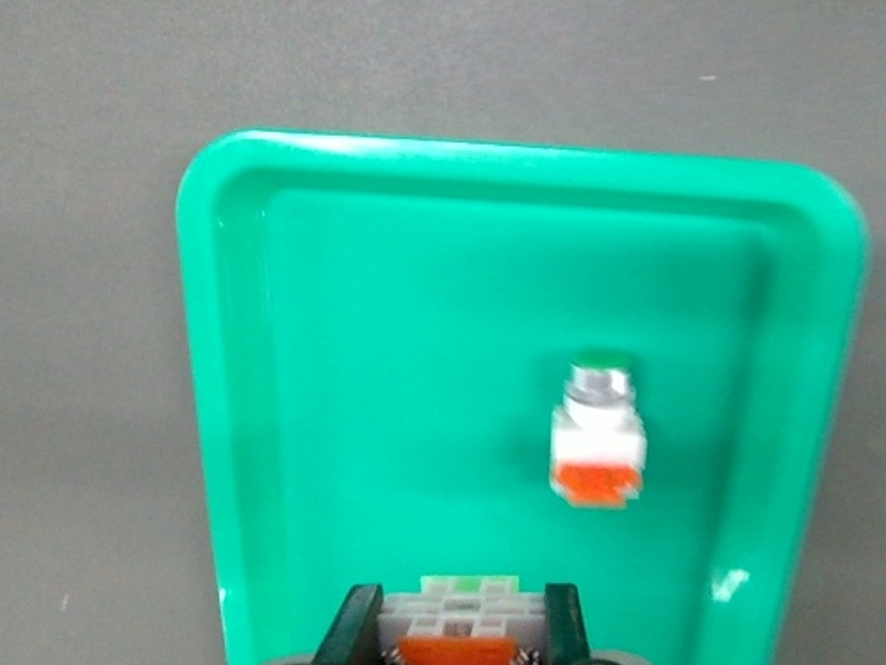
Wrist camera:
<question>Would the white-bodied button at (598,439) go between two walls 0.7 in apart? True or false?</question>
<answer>false</answer>
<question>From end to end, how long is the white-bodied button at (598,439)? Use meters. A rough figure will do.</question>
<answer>0.06 m</answer>
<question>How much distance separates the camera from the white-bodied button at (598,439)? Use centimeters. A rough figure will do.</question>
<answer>29 cm</answer>
